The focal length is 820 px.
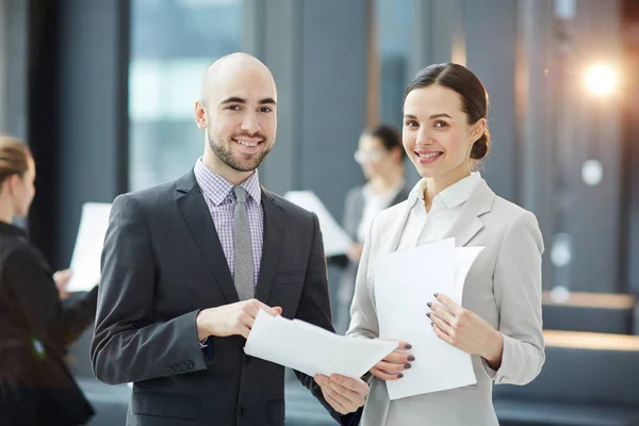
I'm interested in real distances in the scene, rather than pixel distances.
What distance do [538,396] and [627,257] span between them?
4.89m

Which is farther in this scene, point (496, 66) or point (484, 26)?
point (484, 26)

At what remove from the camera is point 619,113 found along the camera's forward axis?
785cm

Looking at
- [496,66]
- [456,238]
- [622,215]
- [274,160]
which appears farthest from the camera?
[622,215]

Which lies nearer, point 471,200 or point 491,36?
point 471,200

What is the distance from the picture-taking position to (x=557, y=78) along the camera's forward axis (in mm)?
5223

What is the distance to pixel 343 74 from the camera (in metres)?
5.45

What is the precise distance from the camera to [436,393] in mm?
1654

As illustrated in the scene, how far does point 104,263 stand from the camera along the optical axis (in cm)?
167

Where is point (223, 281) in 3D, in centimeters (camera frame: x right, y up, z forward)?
(-20, -14, 166)

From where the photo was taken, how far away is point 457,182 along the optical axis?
5.60ft

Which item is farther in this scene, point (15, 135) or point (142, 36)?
point (142, 36)

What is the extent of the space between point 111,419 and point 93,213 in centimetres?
116

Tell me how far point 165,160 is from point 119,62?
101cm

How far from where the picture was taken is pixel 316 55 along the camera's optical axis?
550cm

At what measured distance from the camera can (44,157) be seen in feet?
13.7

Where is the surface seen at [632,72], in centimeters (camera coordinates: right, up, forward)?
(268, 120, 701)

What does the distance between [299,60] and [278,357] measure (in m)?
3.98

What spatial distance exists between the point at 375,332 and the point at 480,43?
212cm

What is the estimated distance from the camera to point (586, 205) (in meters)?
7.87

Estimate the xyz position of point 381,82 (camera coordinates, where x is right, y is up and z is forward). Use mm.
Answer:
(447, 937, 5863)

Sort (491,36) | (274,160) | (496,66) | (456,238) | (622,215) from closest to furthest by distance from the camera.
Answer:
(456,238)
(496,66)
(491,36)
(274,160)
(622,215)

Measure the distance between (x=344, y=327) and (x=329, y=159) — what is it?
1174 mm
